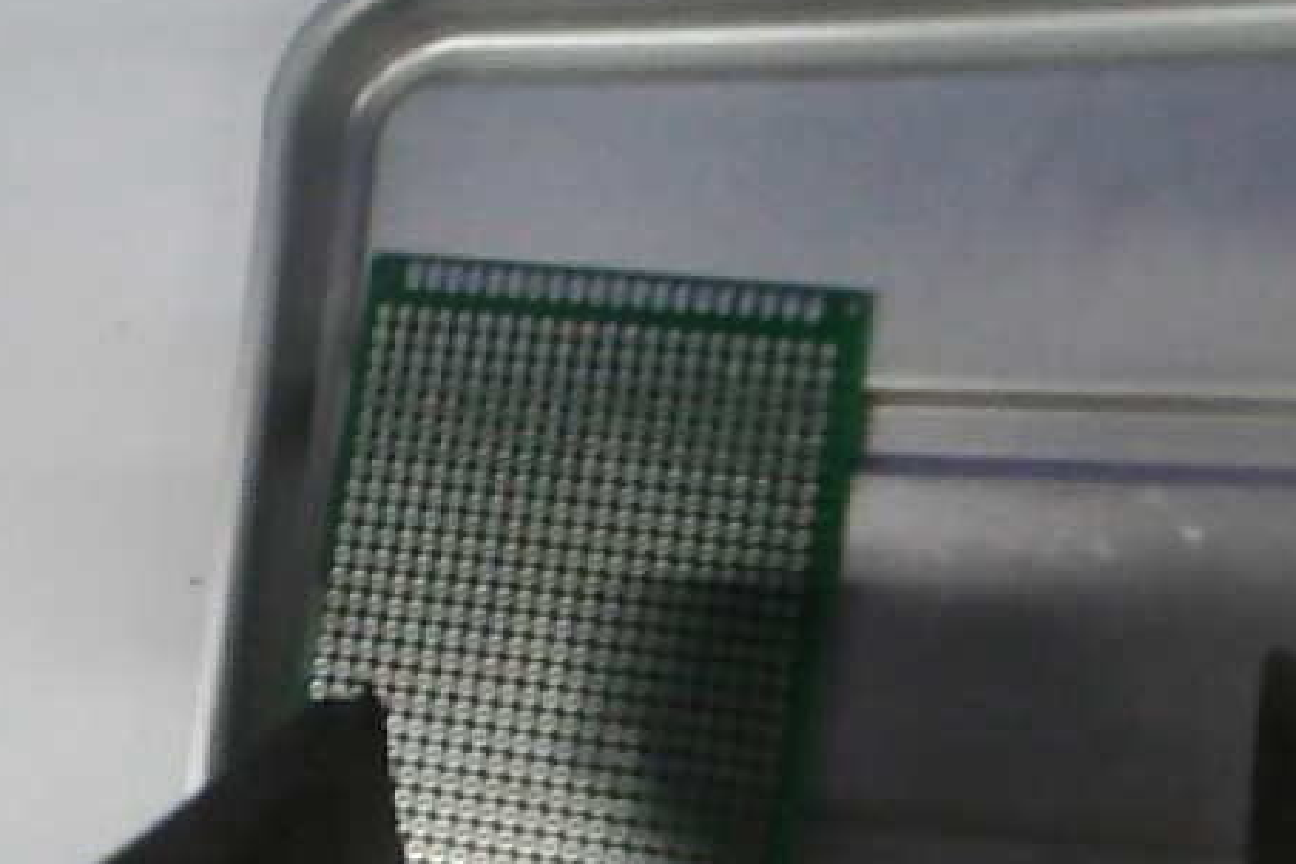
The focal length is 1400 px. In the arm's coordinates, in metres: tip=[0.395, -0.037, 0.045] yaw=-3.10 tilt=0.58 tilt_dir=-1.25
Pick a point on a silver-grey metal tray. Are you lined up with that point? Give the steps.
Silver-grey metal tray: pixel (1280, 248)
Going straight down, the gripper lands at: (886, 763)
Gap right in the picture: about 0.043 m
Gap up in the picture: about 0.052 m
Picture right, in the arm's axes = (cos(yaw), sin(yaw)) = (cos(-3.10), sin(-3.10)) = (-0.999, -0.042)
Picture up, in the arm's axes = (-sin(yaw), cos(yaw)) = (0.042, -0.999)
Move = gap right * picture right + gap up * picture up = 0.043 * (-0.999, -0.042) + 0.052 * (0.042, -0.999) = (-0.041, -0.054) m
New position = tip + move = (0.395, -0.037) + (-0.041, -0.054) = (0.354, -0.091) m
Distance to move = sqrt((-0.041)^2 + (-0.054)^2) = 0.068 m
Lined up (within 0.02 m)? 0.068 >= 0.02, so no
